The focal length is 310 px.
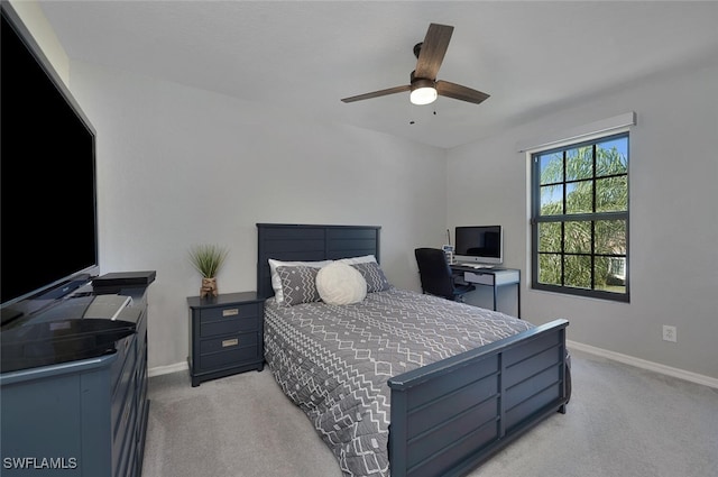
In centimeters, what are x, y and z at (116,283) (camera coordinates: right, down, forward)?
(-140, 26, 178)

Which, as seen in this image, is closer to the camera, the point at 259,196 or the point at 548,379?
the point at 548,379

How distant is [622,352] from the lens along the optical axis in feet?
9.37

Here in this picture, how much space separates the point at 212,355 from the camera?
2.41m

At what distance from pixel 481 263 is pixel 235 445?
11.1 ft

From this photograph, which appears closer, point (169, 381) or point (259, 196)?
point (169, 381)

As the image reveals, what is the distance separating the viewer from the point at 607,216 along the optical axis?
9.96 ft

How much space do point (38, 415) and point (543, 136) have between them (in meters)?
4.13

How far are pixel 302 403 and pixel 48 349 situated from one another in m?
1.50

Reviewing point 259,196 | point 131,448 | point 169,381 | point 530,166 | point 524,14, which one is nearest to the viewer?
point 131,448

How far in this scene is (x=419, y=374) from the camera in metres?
1.29

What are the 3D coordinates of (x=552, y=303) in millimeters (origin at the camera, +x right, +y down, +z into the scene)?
(2139, 719, 3406)

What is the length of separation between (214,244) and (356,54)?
1961 millimetres

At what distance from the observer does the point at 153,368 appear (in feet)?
8.27

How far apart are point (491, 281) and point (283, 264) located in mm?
2254

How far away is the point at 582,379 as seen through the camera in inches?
97.2

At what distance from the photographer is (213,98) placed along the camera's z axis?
2.79 m

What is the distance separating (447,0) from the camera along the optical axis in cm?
170

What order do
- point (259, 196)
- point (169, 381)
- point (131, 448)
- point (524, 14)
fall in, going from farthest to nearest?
1. point (259, 196)
2. point (169, 381)
3. point (524, 14)
4. point (131, 448)

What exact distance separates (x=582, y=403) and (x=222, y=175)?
335 cm

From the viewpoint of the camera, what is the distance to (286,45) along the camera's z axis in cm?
209

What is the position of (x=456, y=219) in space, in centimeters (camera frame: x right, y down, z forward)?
(141, -28, 448)

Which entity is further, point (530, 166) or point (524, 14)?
point (530, 166)
